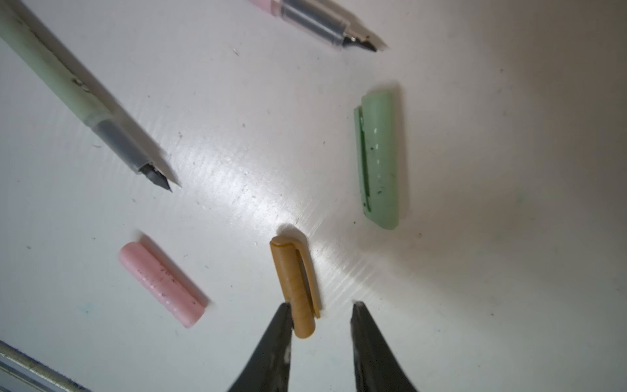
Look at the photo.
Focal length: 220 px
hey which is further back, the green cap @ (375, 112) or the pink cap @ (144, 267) The pink cap is the farther one.
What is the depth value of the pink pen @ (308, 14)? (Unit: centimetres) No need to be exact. About 9 cm from the camera.
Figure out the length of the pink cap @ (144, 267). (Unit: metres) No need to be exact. Best guess, 0.06 m.
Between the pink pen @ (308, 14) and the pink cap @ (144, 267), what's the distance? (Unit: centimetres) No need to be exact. About 15 cm, straight-line.
